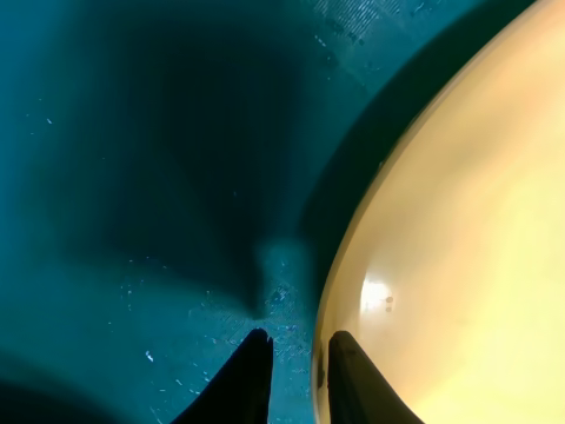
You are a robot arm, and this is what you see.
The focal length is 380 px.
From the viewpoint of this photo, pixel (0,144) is 86 mm away.
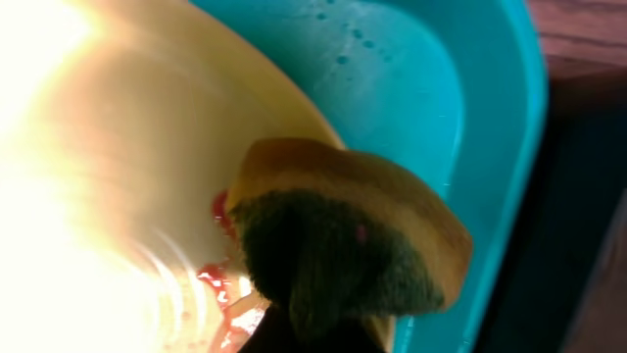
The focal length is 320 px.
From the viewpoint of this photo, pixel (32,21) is 77 mm away.
